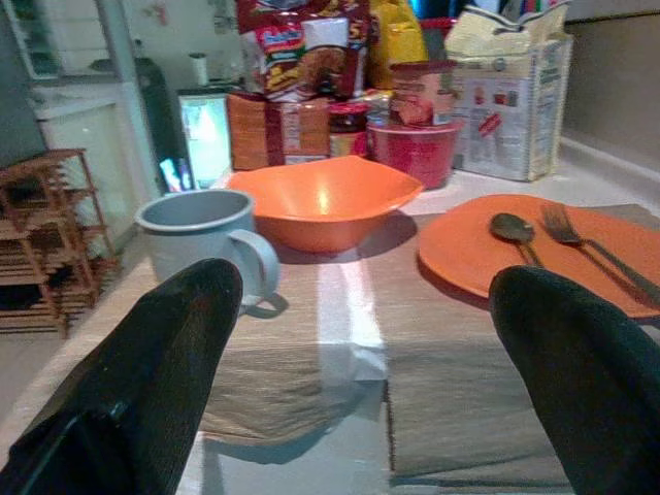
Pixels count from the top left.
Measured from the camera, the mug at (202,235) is twenty-eight centimetres away.
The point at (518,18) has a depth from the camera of fifty-nine centimetres.
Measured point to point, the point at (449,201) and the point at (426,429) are thirty centimetres apart.
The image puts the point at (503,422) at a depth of thirty-two centimetres.
